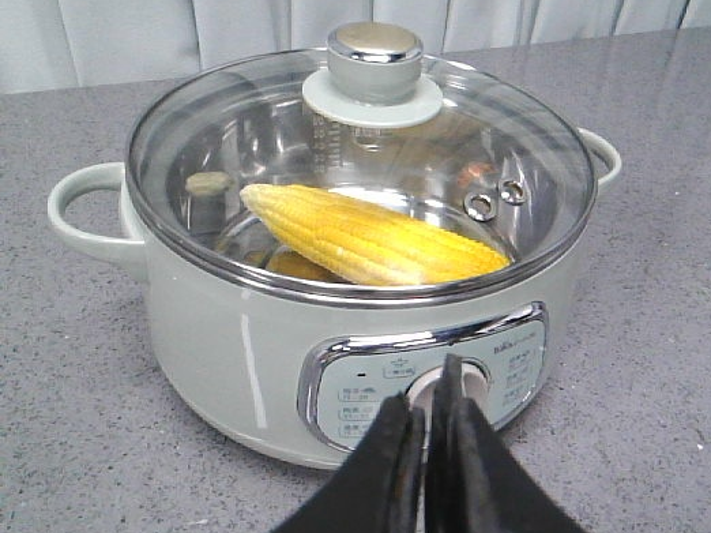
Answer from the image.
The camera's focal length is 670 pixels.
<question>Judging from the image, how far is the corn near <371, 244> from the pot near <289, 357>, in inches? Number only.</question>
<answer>4.1</answer>
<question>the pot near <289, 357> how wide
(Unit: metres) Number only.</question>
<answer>0.257</answer>
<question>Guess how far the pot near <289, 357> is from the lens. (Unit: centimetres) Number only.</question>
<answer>28.0</answer>
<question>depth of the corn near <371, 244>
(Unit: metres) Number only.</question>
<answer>0.364</answer>
